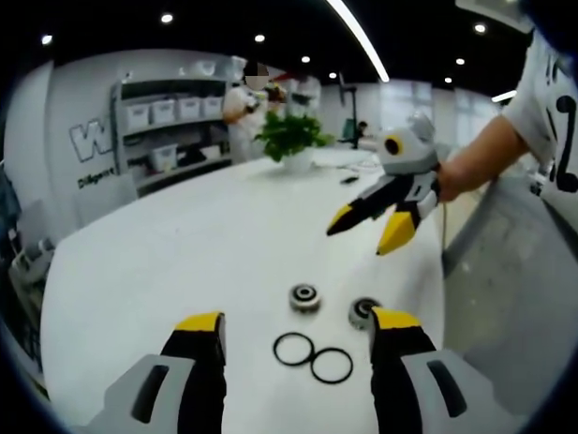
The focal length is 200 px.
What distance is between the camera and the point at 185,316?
22.3 centimetres

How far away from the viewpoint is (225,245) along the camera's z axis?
1.290 ft

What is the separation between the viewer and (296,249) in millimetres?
362

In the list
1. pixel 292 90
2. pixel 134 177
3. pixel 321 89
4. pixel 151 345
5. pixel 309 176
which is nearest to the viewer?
pixel 151 345

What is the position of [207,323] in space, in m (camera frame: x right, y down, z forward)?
(-0.041, 0.053, 0.083)

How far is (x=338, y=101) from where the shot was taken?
4745 millimetres

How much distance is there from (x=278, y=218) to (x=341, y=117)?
5.337m

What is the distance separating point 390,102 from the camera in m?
4.198

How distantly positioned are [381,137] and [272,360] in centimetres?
29.5

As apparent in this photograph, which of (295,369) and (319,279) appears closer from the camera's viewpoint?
(295,369)

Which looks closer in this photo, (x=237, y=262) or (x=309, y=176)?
(x=237, y=262)

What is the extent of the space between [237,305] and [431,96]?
5905 millimetres

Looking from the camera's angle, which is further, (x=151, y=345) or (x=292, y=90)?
(x=292, y=90)

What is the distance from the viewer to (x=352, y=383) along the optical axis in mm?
136

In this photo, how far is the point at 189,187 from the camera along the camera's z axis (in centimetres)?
89.7

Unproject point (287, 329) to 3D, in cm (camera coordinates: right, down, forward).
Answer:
(-0.3, 13.2, 20.9)

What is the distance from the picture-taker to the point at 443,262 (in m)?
0.298

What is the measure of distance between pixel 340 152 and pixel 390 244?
5.389ft

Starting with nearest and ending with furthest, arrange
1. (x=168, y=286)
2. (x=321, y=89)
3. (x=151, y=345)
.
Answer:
(x=151, y=345) < (x=168, y=286) < (x=321, y=89)

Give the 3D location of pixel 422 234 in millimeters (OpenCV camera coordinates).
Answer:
(292, 38, 367)

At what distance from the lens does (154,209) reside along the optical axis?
25.32 inches

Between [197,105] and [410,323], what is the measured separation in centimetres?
250.7

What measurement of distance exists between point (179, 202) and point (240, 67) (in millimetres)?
2676
